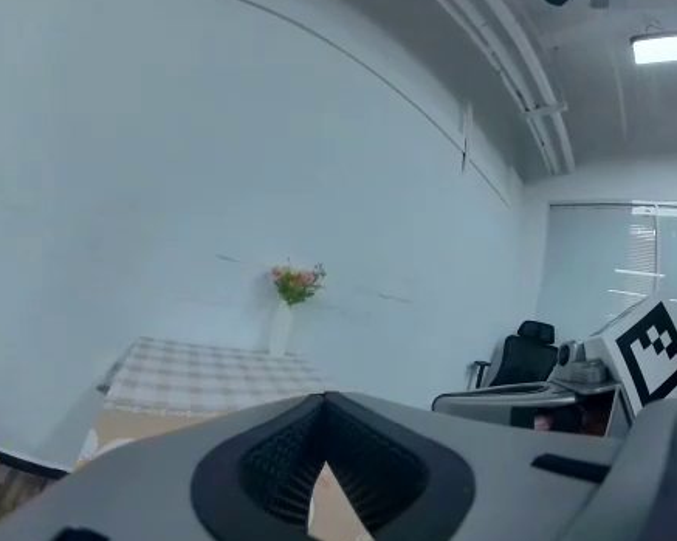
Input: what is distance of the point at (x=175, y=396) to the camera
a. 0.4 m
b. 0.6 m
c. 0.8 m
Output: a
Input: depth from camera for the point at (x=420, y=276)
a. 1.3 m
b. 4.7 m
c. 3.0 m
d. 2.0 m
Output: a
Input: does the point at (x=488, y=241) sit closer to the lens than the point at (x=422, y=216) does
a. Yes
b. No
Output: b
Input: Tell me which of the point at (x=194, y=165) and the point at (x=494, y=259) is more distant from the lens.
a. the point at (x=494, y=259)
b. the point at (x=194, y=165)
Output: a
